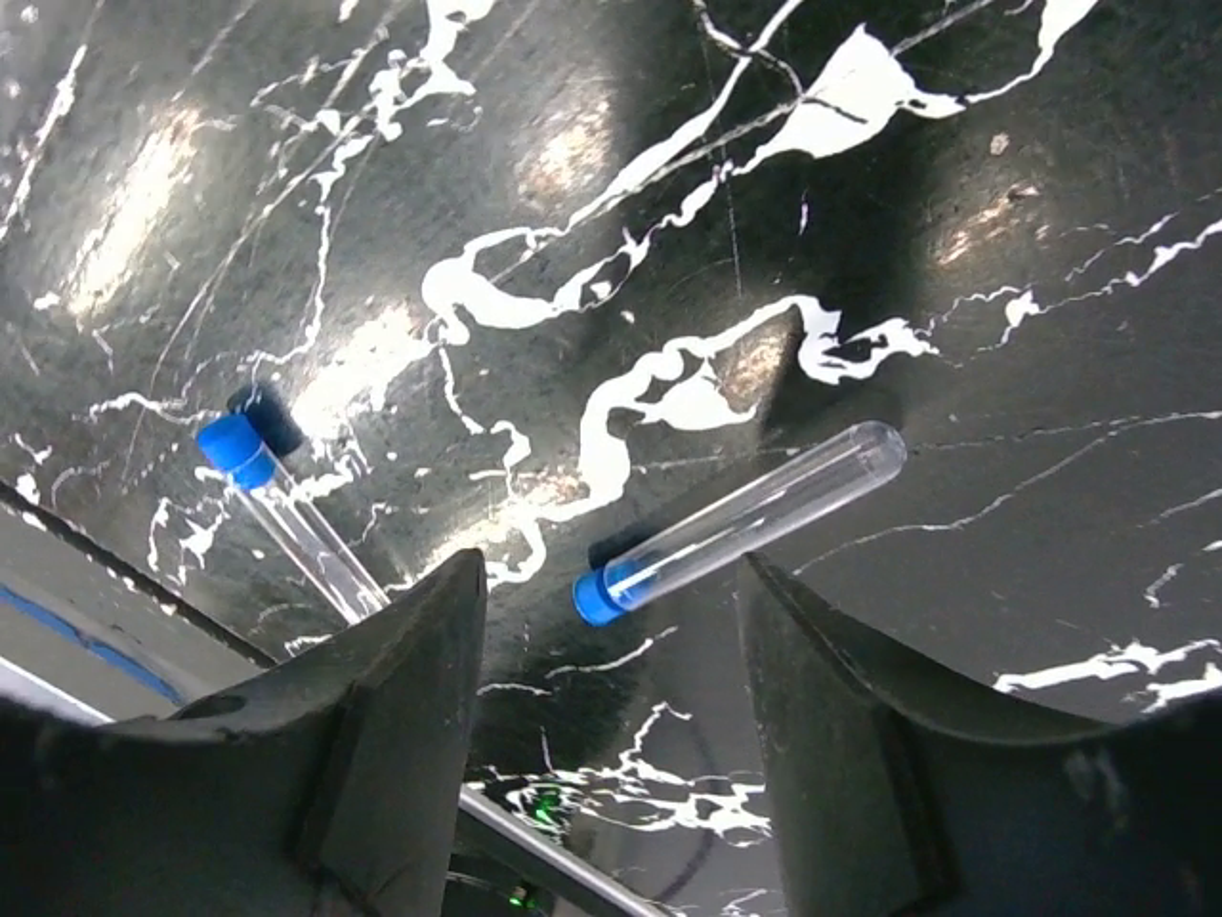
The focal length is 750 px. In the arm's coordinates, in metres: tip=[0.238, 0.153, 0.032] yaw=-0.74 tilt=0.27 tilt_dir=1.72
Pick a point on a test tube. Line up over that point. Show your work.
Test tube: pixel (860, 459)
Going straight down, the gripper lands at: (635, 478)
Offset right in the image: about 0.047 m
Offset up in the image: about 0.015 m
Image right, in the arm's axes = (cos(yaw), sin(yaw)) = (cos(-0.74), sin(-0.74)) = (0.738, -0.674)
Image up, in the arm's axes = (-sin(yaw), cos(yaw)) = (0.674, 0.738)
Move = offset right * image right + offset up * image up = 0.047 * (0.738, -0.674) + 0.015 * (0.674, 0.738) = (0.045, -0.021) m
Target = tip + move = (0.238, 0.153) + (0.045, -0.021) = (0.283, 0.132) m
Distance to move = sqrt(0.045^2 + (-0.021)^2) = 0.050 m
Lined up to begin with (within 0.02 m)? 0.050 >= 0.02, so no
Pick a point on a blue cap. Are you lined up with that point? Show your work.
Blue cap: pixel (231, 444)
Going straight down, the gripper lands at: (635, 478)
Offset right in the image: about -0.097 m
Offset up in the image: about 0.001 m
Image right, in the arm's axes = (cos(yaw), sin(yaw)) = (cos(-0.74), sin(-0.74)) = (0.738, -0.674)
Image up, in the arm's axes = (-sin(yaw), cos(yaw)) = (0.674, 0.738)
Move = offset right * image right + offset up * image up = -0.097 * (0.738, -0.674) + 0.001 * (0.674, 0.738) = (-0.071, 0.066) m
Target = tip + move = (0.238, 0.153) + (-0.071, 0.066) = (0.167, 0.219) m
Distance to move = sqrt((-0.071)^2 + 0.066^2) = 0.097 m
Lined up (within 0.02 m)? 0.097 >= 0.02, so no
